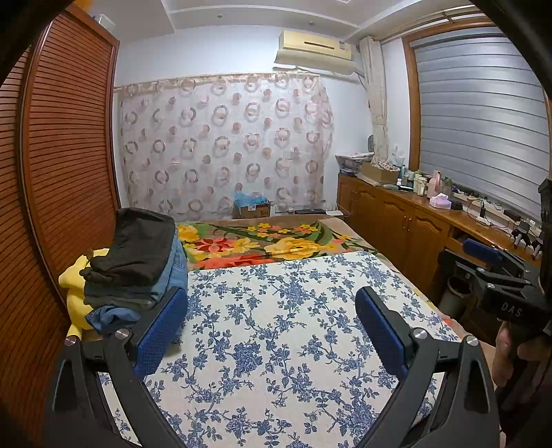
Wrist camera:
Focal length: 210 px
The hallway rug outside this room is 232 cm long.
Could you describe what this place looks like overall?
This is a bedroom with a large bed covered in white fabric with a blue floral print, and a brightly flowered cloth beyond it. A patterned curtain hangs on the far wall near an air conditioner, with louvered wooden doors on the left and a long wooden cabinet under a window with blinds on the right. Black gripper jaws reach in from the bottom, and dark clothes are piled on the left.
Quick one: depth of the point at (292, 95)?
1.84 meters
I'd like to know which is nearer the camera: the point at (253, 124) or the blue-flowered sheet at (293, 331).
the blue-flowered sheet at (293, 331)
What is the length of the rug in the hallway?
The hallway rug is 232 cm long.
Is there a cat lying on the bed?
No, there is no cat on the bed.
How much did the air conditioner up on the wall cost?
Can't tell from the photo.
